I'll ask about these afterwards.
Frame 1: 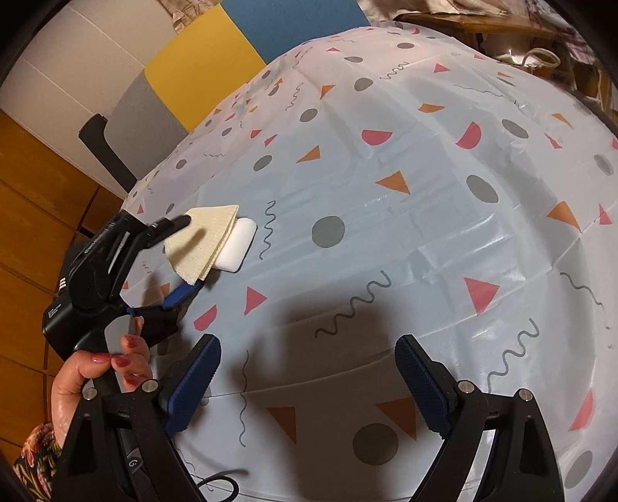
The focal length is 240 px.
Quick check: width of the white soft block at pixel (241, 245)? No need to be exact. 1 inch
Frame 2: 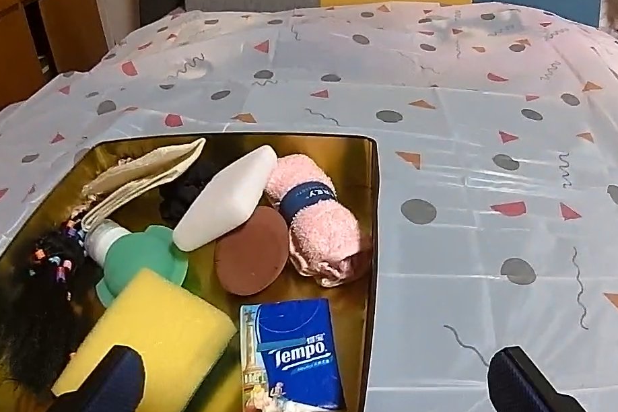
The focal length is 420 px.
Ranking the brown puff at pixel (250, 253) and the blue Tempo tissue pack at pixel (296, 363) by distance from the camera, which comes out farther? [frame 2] The brown puff
